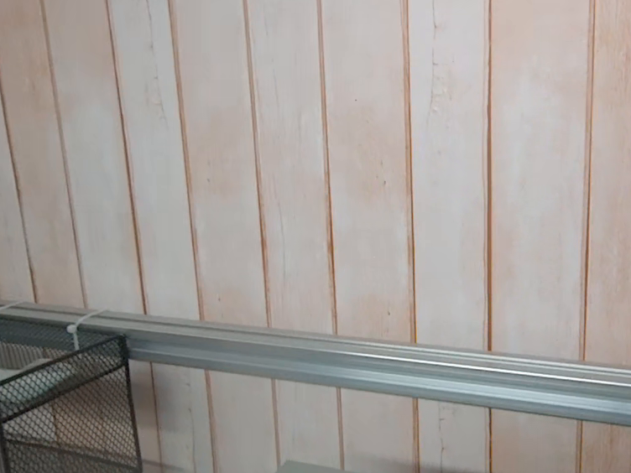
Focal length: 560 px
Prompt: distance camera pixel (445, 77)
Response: 0.419 meters or so.

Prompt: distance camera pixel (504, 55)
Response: 0.391 meters or so.

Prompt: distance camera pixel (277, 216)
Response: 0.520 meters or so.

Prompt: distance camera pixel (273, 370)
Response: 0.495 meters or so.

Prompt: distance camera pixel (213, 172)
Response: 0.546 meters or so.

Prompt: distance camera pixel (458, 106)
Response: 0.417 meters or so.

